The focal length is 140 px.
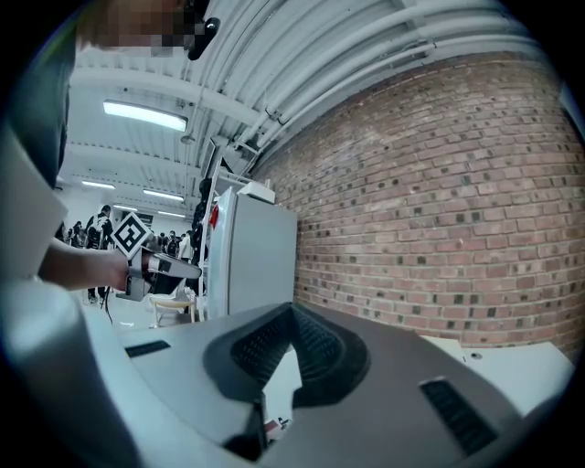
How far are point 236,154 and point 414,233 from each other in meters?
2.343

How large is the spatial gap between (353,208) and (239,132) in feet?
7.210

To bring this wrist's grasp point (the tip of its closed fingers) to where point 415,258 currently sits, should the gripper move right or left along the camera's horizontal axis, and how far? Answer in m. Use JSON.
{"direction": "right", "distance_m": 0.584}

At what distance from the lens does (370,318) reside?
2.106 feet

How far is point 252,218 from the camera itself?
826mm

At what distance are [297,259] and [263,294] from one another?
0.411 m

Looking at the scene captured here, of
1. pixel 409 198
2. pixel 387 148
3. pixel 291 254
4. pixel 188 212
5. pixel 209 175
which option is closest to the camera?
pixel 409 198

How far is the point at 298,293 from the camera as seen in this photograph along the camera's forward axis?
3.502 ft

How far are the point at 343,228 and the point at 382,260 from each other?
31.3 centimetres

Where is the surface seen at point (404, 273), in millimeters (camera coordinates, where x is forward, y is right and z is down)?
(564, 537, 190)

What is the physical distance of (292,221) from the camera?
3.466 ft

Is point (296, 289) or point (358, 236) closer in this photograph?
point (358, 236)

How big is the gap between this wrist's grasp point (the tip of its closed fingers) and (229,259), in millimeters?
707

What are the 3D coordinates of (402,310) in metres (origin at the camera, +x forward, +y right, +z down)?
(0.532, 0.532, 0.373)

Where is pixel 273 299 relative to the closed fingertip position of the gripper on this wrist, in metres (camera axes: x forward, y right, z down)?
(0.787, -0.143, 0.390)

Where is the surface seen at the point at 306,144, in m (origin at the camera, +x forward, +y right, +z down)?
(1.267, 0.114, -0.931)

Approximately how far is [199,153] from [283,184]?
222.2 centimetres

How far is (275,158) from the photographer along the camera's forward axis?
173.7 centimetres

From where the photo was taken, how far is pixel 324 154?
106.1 centimetres

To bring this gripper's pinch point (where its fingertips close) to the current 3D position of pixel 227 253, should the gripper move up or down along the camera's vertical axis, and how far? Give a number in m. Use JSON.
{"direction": "down", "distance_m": 0.047}

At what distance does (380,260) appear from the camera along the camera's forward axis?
0.663 meters

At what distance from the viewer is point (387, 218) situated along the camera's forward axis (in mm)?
664

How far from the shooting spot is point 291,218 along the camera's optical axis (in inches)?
41.50

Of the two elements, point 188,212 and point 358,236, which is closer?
point 358,236

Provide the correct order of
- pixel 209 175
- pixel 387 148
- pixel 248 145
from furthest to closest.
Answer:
pixel 209 175 > pixel 248 145 > pixel 387 148

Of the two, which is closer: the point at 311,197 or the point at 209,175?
the point at 311,197

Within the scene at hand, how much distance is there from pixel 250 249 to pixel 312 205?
23.63 inches
